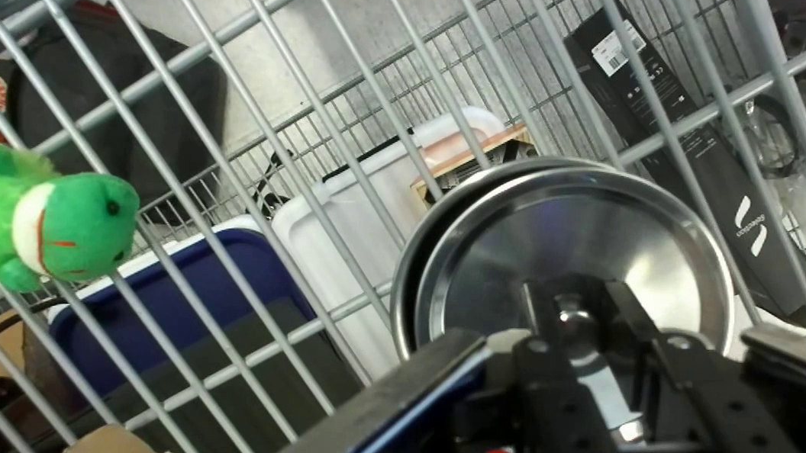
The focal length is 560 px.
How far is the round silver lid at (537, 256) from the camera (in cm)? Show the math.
Physical span ≈ 9.1 cm
Edges: (431, 254), (724, 261)
Span in the image = √((724 − 431)² + (261 − 254)²) = 293 px
Distance from the camera = focal length × physical span ÷ span in the image = 560 × 9.1 ÷ 293 = 17.4 cm
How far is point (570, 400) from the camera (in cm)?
9.8
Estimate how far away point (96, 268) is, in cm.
18.9
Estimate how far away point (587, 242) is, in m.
0.18
